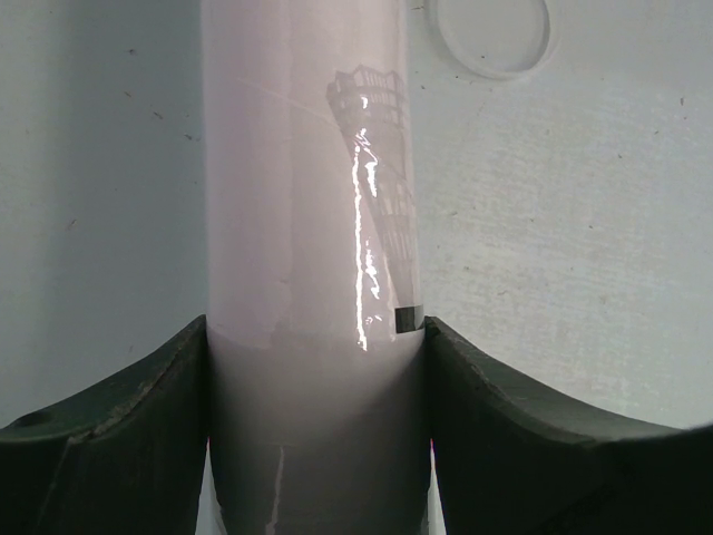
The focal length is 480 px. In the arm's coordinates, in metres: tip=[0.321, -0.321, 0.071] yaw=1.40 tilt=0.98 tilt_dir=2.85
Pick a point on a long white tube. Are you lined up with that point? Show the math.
Long white tube: pixel (319, 443)
Where the gripper would land if lowered straight down: (321, 326)
Error right in the image ≈ -0.008 m
Error up in the image ≈ -0.025 m
Image right, in the arm's axes = (cos(yaw), sin(yaw)) = (cos(1.40), sin(1.40)) = (0.170, 0.985)
Image up, in the arm's axes = (-sin(yaw), cos(yaw)) = (-0.985, 0.170)
Move = error right × image right + error up × image up = -0.008 × (0.170, 0.985) + (-0.025) × (-0.985, 0.170) = (0.023, -0.012) m
Target = tip + move = (0.321, -0.321) + (0.023, -0.012) = (0.344, -0.333) m
Distance to move = √(0.023² + (-0.012)²) = 0.026 m
Lined up (within 0.02 m)? 0.026 ≥ 0.02, so no
